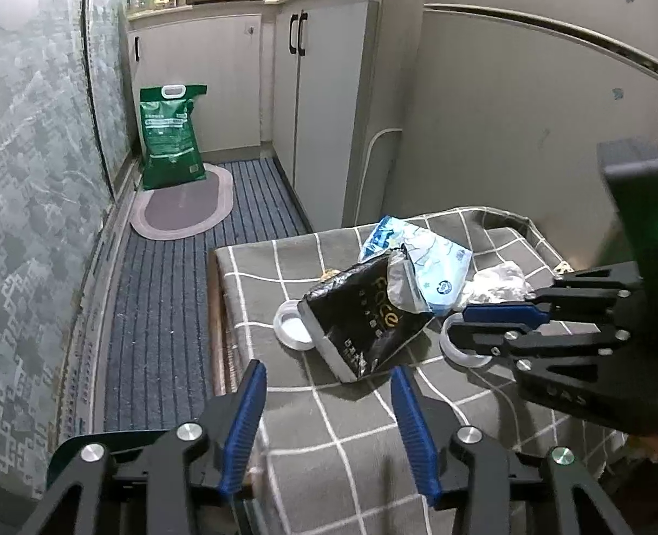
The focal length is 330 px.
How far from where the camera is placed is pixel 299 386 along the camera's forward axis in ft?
0.561

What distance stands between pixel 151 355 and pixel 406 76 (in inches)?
30.36

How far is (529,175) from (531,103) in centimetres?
8.1

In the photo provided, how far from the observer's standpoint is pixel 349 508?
117 millimetres

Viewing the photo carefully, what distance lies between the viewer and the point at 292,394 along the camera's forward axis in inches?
6.49

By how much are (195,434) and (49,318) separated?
601mm

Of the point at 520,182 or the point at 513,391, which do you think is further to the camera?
the point at 520,182

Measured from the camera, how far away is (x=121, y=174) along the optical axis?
3.425 ft

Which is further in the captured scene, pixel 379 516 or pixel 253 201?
pixel 253 201

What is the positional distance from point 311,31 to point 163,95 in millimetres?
722

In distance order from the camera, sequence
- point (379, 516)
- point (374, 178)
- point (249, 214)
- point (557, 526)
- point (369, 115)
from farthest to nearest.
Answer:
point (249, 214) > point (374, 178) > point (369, 115) > point (379, 516) > point (557, 526)

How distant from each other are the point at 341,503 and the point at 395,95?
58.5cm

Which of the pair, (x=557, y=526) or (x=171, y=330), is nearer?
(x=557, y=526)

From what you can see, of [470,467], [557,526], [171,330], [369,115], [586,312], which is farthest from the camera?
[171,330]

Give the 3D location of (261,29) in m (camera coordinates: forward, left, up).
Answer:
(1.058, 0.264, 0.953)

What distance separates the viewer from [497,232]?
11.35 inches

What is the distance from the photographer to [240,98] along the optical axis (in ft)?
4.062

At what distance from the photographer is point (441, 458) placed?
0.229ft

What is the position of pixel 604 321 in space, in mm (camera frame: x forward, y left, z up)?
(142, -160, -28)

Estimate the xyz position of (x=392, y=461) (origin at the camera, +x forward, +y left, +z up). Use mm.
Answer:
(130, -29, -87)

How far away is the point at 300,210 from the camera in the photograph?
1.090 m

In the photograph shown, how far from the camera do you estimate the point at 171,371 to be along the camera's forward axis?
639 mm

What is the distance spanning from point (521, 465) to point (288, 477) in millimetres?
95
